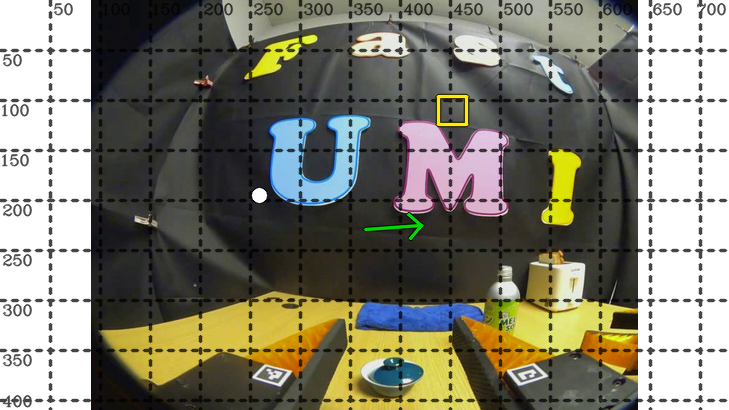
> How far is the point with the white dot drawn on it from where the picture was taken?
~691 millimetres
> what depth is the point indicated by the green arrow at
~635 millimetres
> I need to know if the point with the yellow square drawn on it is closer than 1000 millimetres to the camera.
yes
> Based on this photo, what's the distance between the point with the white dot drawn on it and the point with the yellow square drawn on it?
~713 millimetres
